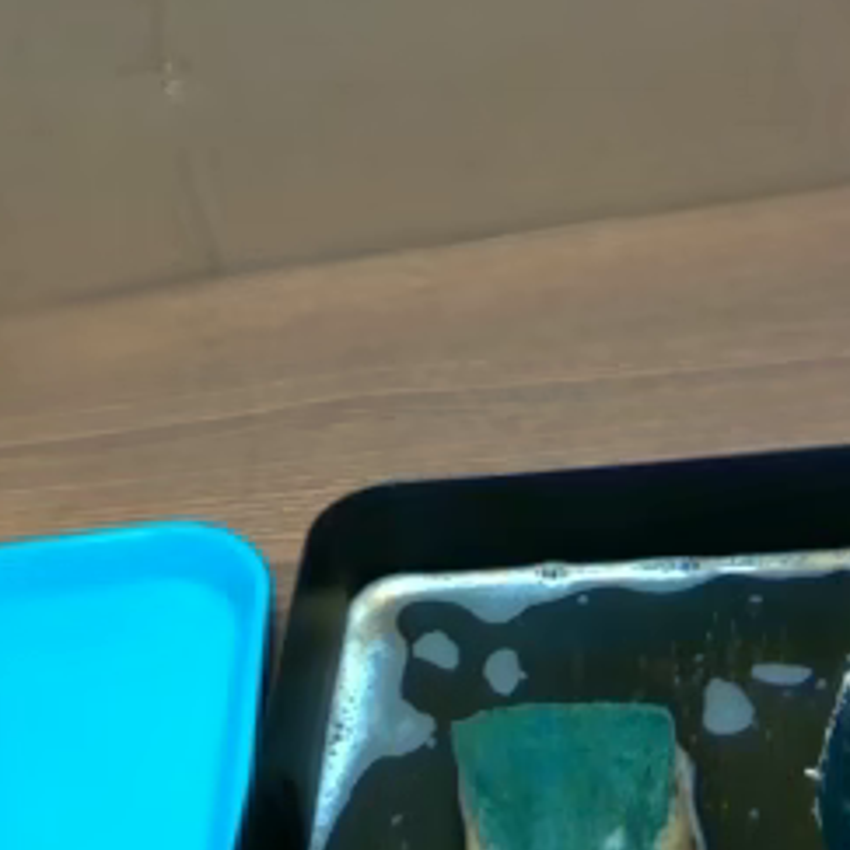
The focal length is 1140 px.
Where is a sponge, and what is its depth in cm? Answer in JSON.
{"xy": [575, 767], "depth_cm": 26.5}
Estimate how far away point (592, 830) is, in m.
0.251
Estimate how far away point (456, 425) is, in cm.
46.7
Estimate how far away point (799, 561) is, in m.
0.339
